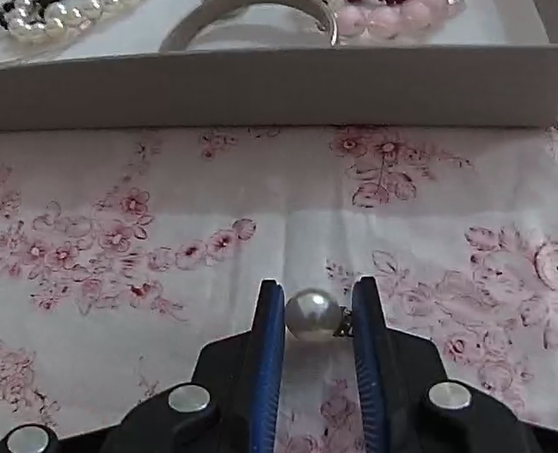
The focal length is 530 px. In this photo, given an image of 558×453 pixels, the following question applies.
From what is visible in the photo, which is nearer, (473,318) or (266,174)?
(473,318)

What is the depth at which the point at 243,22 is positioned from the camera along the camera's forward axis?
208 mm

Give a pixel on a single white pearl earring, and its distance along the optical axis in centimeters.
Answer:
[313,315], 12.7 centimeters

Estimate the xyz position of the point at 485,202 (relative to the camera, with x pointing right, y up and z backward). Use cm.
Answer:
(6.0, 0.6, -14.8)

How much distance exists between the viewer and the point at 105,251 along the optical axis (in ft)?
0.511

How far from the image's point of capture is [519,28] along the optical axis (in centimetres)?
17.9

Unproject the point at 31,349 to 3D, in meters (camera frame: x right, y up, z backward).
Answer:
(-0.072, -0.037, -0.140)

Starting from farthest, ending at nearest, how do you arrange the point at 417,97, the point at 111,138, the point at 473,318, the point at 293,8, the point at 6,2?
1. the point at 6,2
2. the point at 293,8
3. the point at 111,138
4. the point at 417,97
5. the point at 473,318

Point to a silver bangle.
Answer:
(247, 9)

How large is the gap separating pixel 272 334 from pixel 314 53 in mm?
82

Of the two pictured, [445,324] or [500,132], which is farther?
[500,132]

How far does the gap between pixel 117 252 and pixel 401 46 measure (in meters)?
0.102

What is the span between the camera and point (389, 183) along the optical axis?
0.513ft

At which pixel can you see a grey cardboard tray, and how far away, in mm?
(182, 99), 164 mm

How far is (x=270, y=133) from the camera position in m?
0.173

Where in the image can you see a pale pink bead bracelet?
[427, 0]

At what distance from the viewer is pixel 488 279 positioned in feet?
0.440

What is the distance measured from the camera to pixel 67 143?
0.183m

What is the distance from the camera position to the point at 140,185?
0.553 ft

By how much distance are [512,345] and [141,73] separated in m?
0.131

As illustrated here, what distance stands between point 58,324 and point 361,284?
8.8 centimetres
